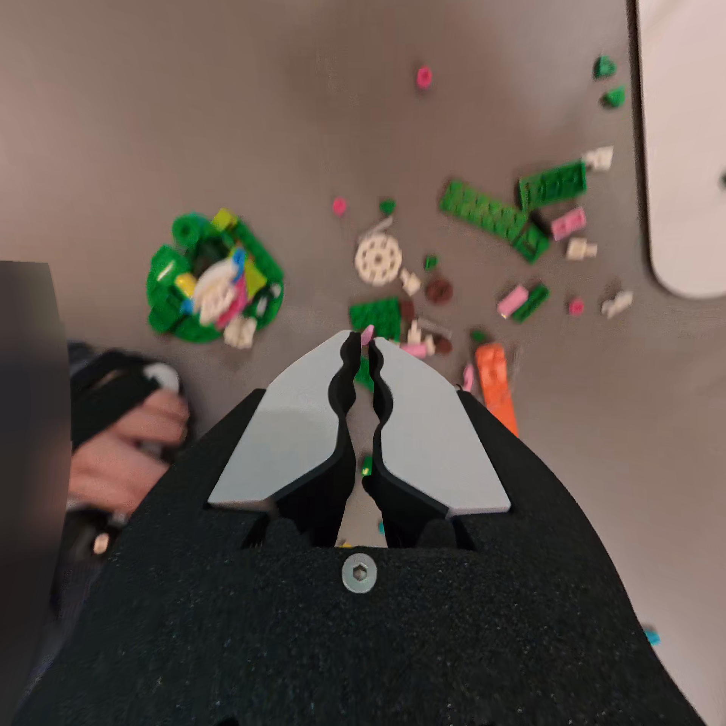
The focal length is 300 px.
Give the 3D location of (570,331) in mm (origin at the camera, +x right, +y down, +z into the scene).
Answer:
(128, -19, 188)

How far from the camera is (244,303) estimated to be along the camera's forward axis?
0.15 m

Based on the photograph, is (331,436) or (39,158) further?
(39,158)

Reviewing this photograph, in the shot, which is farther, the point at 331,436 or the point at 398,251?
the point at 398,251

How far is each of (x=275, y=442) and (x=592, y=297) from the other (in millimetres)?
199

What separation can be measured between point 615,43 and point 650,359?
16.6 cm

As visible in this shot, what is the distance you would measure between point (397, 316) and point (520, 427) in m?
0.12

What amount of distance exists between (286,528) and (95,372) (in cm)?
20.8

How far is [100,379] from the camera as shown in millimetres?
191

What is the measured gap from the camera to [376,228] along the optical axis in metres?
0.18

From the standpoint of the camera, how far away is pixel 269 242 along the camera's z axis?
7.74 inches

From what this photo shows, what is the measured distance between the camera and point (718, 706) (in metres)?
0.25

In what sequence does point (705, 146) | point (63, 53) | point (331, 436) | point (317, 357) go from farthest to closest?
point (63, 53) → point (705, 146) → point (317, 357) → point (331, 436)

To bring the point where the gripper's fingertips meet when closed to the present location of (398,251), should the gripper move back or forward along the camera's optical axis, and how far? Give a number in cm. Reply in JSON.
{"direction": "forward", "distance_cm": 4.1}

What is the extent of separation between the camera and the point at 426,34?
0.510 feet

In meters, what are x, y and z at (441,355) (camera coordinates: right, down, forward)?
(0.052, -0.005, 0.203)

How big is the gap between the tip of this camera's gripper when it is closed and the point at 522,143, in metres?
0.14

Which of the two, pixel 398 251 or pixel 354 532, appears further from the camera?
pixel 354 532

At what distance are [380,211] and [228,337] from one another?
4.74 inches

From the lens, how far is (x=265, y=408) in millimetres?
87

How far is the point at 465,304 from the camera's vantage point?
7.55 inches

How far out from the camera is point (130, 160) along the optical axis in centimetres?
19.3

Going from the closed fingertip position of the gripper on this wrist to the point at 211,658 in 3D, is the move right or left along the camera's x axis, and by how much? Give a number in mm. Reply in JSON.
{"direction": "left", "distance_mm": 21}

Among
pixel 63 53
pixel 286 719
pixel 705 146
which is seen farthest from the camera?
pixel 63 53

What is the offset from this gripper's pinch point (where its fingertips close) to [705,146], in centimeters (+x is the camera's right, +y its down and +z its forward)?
(16.9, -9.7, 0.8)

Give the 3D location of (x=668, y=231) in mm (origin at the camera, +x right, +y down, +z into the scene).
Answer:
(164, -71, 163)

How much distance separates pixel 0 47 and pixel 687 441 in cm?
49.1
